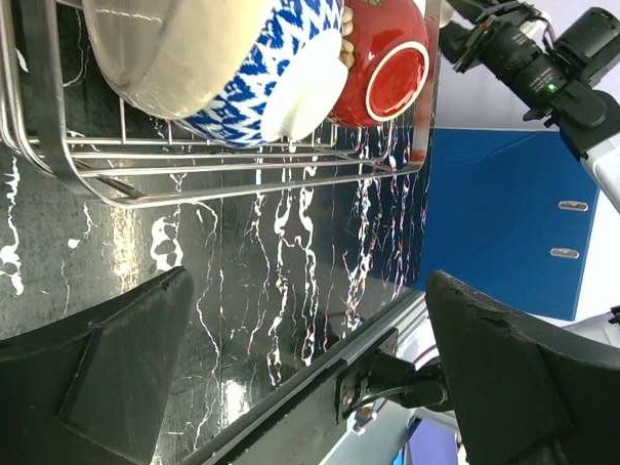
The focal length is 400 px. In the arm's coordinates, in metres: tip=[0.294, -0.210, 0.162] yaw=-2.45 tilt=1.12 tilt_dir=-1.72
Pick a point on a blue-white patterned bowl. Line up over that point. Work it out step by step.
Blue-white patterned bowl: at (286, 87)
Going straight down, the gripper lands at: (92, 223)
Gap right in the image: about 0.046 m
Gap up in the image: about 0.074 m
Image right, in the arm's axes = (cos(yaw), sin(yaw)) = (cos(-2.45), sin(-2.45)) = (-0.770, -0.638)
Image up, in the arm's axes = (-sin(yaw), cos(yaw)) = (0.638, -0.770)
Move = gap right * image right + gap up * image up = 0.046 * (-0.770, -0.638) + 0.074 * (0.638, -0.770) = (0.012, -0.086) m
Target = tip + move = (0.294, -0.210) + (0.012, -0.086) = (0.306, -0.296) m
Length of the move = sqrt(0.012^2 + (-0.086)^2) = 0.087 m
Lined up to begin with (within 0.02 m)? 0.087 >= 0.02, so no
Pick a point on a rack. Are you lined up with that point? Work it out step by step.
Rack: at (281, 165)
Going straight down, the gripper lands at: (92, 223)
Gap right in the image: about 0.166 m
Gap up in the image: about 0.025 m
Image right, in the arm's axes = (cos(yaw), sin(yaw)) = (cos(-2.45), sin(-2.45)) = (-0.770, -0.638)
Image up, in the arm's axes = (-sin(yaw), cos(yaw)) = (0.638, -0.770)
Move = gap right * image right + gap up * image up = 0.166 * (-0.770, -0.638) + 0.025 * (0.638, -0.770) = (-0.112, -0.125) m
Target = tip + move = (0.294, -0.210) + (-0.112, -0.125) = (0.182, -0.335) m
Length of the move = sqrt((-0.112)^2 + (-0.125)^2) = 0.168 m
Lined up (within 0.02 m)? 0.168 >= 0.02, so no
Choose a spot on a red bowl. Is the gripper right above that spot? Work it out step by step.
Red bowl: at (383, 54)
Going straight down, the gripper lands at: (92, 223)
Gap right in the image: about 0.142 m
Gap up in the image: about 0.104 m
Image right, in the arm's axes = (cos(yaw), sin(yaw)) = (cos(-2.45), sin(-2.45)) = (-0.770, -0.638)
Image up, in the arm's axes = (-sin(yaw), cos(yaw)) = (0.638, -0.770)
Move = gap right * image right + gap up * image up = 0.142 * (-0.770, -0.638) + 0.104 * (0.638, -0.770) = (-0.043, -0.171) m
Target = tip + move = (0.294, -0.210) + (-0.043, -0.171) = (0.251, -0.381) m
Length of the move = sqrt((-0.043)^2 + (-0.171)^2) = 0.176 m
Lined up (within 0.02 m)? 0.176 >= 0.02, so no
